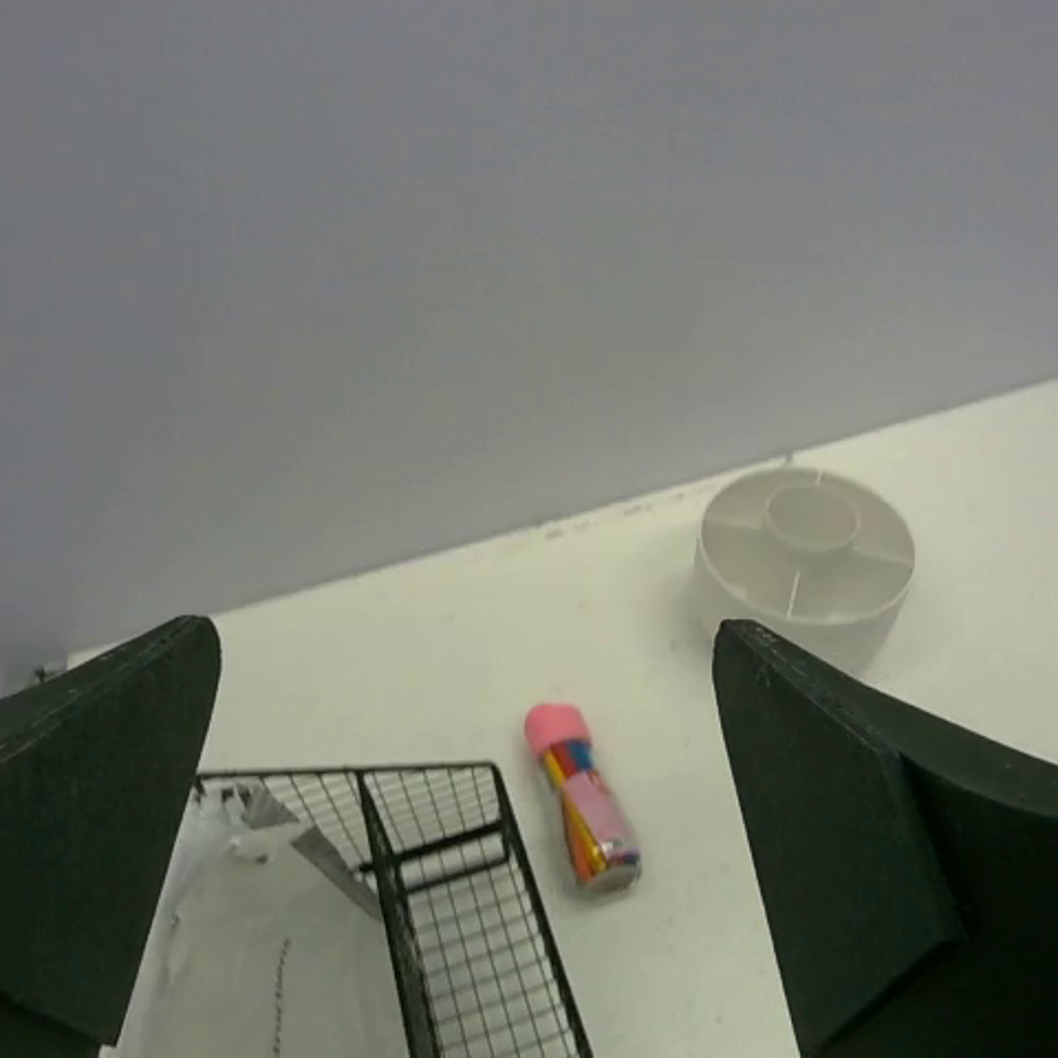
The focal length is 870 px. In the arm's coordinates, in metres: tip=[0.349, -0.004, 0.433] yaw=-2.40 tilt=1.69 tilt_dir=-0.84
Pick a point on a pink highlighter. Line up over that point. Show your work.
Pink highlighter: at (607, 860)
Spot straight below the gripper: below the image
Error right in the image ≈ 0.036 m
Error up in the image ≈ 0.140 m
Image right, in the arm's axes = (cos(yaw), sin(yaw)) = (cos(-2.40), sin(-2.40)) = (-0.737, -0.675)
Image up, in the arm's axes = (-sin(yaw), cos(yaw)) = (0.675, -0.737)
Move = error right × image right + error up × image up = 0.036 × (-0.737, -0.675) + 0.140 × (0.675, -0.737) = (0.068, -0.127) m
Goal = tip + move = (0.349, -0.004) + (0.068, -0.127) = (0.417, -0.131) m
Length of the move = √(0.068² + (-0.127)²) = 0.144 m
Lined up before the move (within 0.02 m)? 0.144 ≥ 0.02, so no
